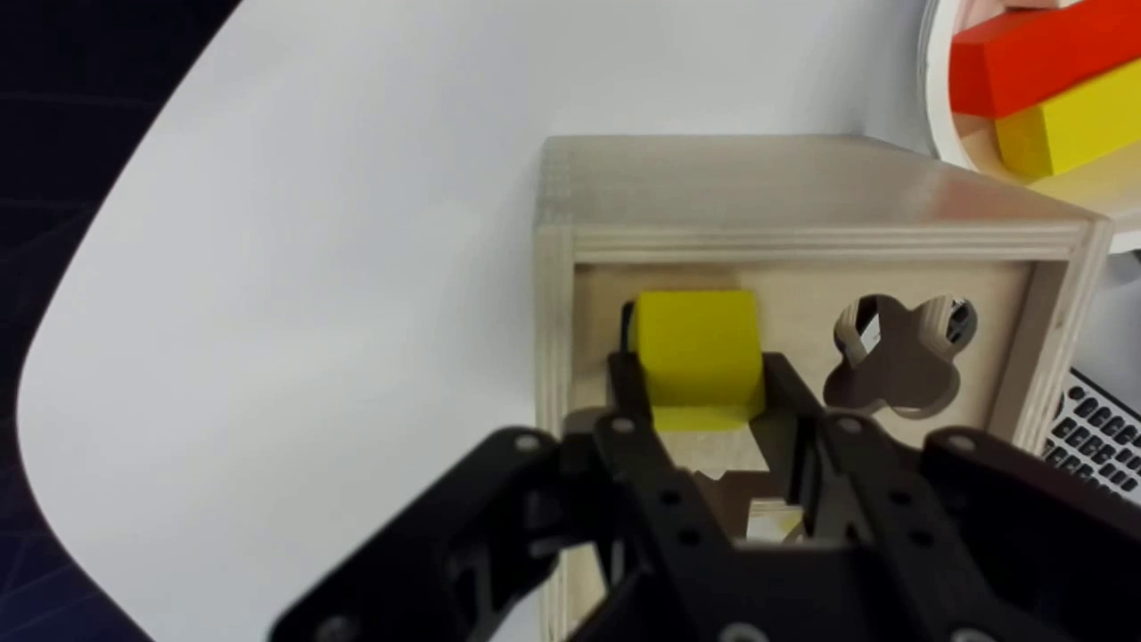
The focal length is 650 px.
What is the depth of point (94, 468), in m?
0.34
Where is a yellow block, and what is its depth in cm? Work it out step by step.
Position in the image: (698, 342)
Edges: (695, 291), (697, 431)
Size in the image = sqrt((697 - 695)^2 + (431 - 291)^2) = 140 px
Actual size ≈ 3.5 cm
Distance from the camera = focal length * actual size / size in the image = 650 * 3.5 / 140 = 16.2 cm
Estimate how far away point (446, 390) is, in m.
0.33
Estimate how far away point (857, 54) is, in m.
0.27
